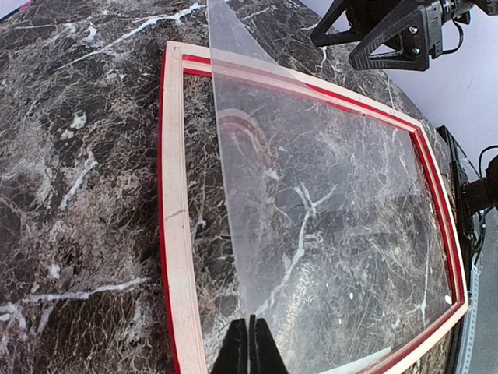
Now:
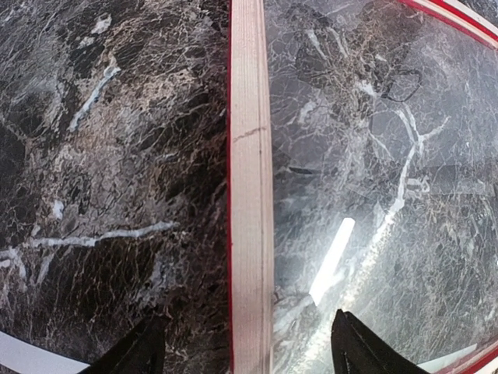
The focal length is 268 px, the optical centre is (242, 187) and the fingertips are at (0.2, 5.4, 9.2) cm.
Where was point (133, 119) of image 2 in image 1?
[111, 203]
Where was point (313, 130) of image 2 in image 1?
[236, 209]
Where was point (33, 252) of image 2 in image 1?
[34, 306]
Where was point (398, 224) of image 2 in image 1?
[300, 266]
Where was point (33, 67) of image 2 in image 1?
[20, 148]
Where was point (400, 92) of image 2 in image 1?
[297, 173]
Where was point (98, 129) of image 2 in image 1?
[84, 210]
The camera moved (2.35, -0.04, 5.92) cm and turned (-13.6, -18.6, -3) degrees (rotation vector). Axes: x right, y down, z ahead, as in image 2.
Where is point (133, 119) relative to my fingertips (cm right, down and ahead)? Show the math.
Match in image 1: (111, 203)
Lens distortion: significant, but it mostly cancels in the depth
With the camera's turn undone = (111, 203) rotated by (13.6, 18.6, 3) degrees = (207, 136)
Disparity in x = 207 − 133 = 74 px
Pixels from centre = 207 − 242 = -35 px
Depth = (focal length × move right − pixels from centre × move ahead) ÷ disparity = (268 × 2.35 − (-35) × 5.92) ÷ 74 = (629.8 − (-207.2)) ÷ 74 = 837 ÷ 74 = 11.3 cm
Right of the camera ≈ -5.0 cm
Down from the camera ≈ -3.1 cm
From the fingertips = (right, down, depth) − fingertips = (-5.0, -3.1, 11.3) − (0.2, 5.4, 9.2) = (-5.2, -8.5, 2.1) cm
Between the fingers? no
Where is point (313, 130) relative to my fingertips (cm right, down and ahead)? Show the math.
Match in image 1: (236, 209)
Lens distortion: too large to triangulate
Depth ≈ 13.2 cm
Right of the camera ≈ 3.7 cm
Down from the camera ≈ -2.9 cm
From the fingertips = (right, down, depth) − fingertips = (3.7, -2.9, 13.2) − (0.2, 5.4, 9.2) = (3.5, -8.3, 4.0) cm
Between the fingers? no
